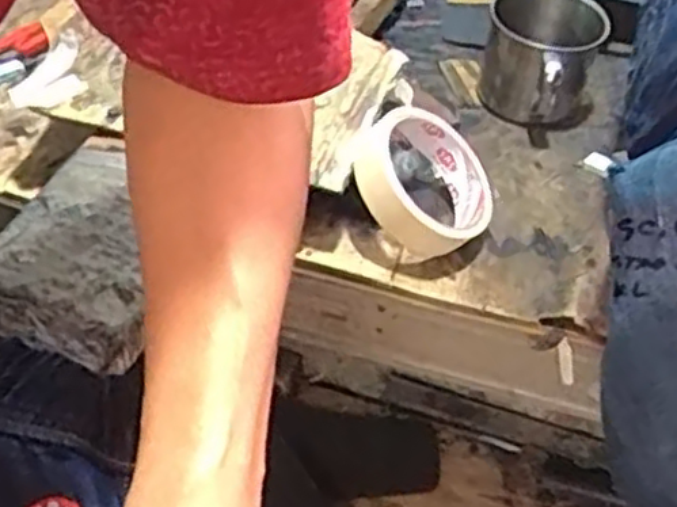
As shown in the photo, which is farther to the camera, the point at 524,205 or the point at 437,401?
the point at 437,401

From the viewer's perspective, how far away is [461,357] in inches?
22.37

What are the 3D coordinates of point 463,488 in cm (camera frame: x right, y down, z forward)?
(18.8, 35.5, 136.7)

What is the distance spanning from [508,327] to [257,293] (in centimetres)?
22.3

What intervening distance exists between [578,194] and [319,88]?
31.7 centimetres

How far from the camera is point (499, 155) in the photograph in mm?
636

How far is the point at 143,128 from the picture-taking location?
37.7cm

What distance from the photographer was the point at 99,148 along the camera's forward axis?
535 mm

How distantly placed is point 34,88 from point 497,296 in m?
0.313

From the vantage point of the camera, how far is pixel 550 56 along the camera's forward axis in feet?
1.991

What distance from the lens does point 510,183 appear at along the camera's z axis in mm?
615

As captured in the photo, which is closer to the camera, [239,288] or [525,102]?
[239,288]

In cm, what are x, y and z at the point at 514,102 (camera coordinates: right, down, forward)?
(12.9, -11.1, 65.7)

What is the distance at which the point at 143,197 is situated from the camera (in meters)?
0.373

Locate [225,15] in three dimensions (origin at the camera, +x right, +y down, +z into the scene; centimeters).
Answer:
(-3.9, -8.3, 31.4)

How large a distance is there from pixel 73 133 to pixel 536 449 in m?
0.995

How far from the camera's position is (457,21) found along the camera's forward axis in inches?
31.16

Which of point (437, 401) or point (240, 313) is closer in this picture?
point (240, 313)

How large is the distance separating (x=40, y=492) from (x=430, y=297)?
0.841 feet

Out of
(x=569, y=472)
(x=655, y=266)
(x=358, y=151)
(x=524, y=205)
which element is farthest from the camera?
(x=569, y=472)

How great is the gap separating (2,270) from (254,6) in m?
0.230

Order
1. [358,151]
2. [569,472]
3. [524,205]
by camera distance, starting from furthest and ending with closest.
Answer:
[569,472]
[524,205]
[358,151]

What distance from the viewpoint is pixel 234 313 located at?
13.67 inches
